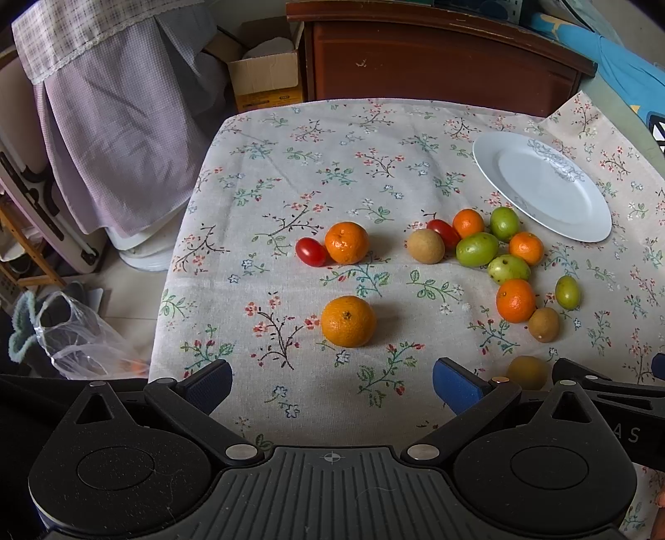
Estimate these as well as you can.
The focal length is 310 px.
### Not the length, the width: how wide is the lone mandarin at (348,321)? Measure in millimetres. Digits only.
35

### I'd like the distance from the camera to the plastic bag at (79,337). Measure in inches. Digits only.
16.4

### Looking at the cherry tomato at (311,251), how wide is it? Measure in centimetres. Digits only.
1.9

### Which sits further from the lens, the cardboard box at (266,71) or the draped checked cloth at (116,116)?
cardboard box

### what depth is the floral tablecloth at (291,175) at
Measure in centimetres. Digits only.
31.2

